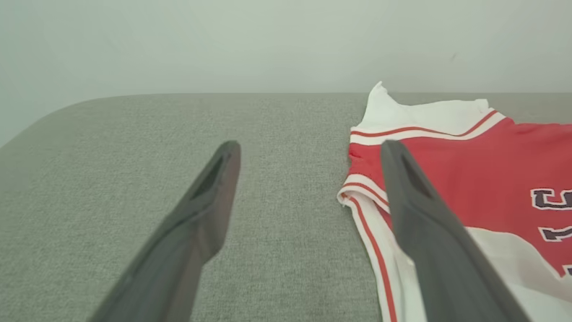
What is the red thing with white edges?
It is a red and white jersey.
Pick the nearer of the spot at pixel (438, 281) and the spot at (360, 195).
Between the spot at pixel (438, 281) and the spot at (360, 195), the one more in the foreground is the spot at pixel (438, 281).
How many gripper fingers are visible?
Two
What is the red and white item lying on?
A grey surface
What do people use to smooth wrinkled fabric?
An iron
